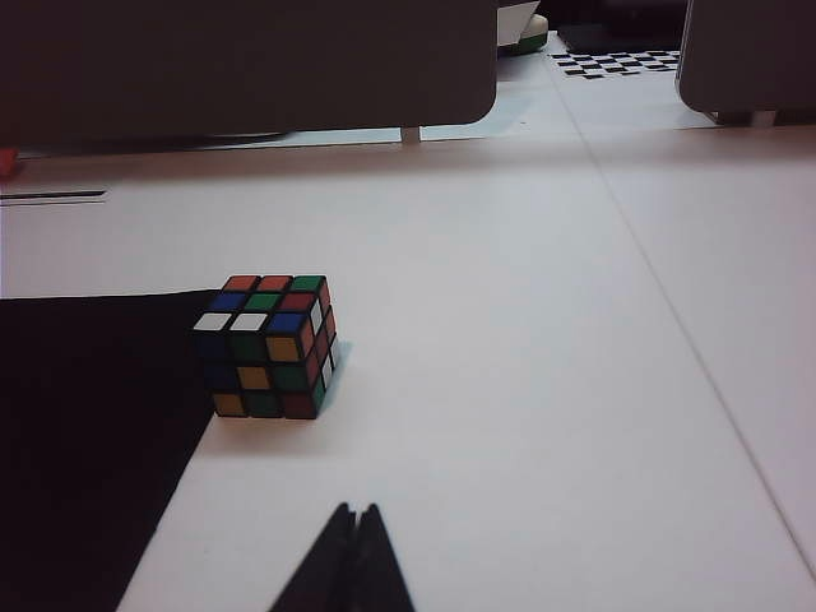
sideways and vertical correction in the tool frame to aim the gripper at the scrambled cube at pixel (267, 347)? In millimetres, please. left: 69mm; down: 89mm
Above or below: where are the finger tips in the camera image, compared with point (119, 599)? above
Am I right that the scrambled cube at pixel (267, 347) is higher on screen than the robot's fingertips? yes
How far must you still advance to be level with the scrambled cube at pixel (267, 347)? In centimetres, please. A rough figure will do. approximately 17cm
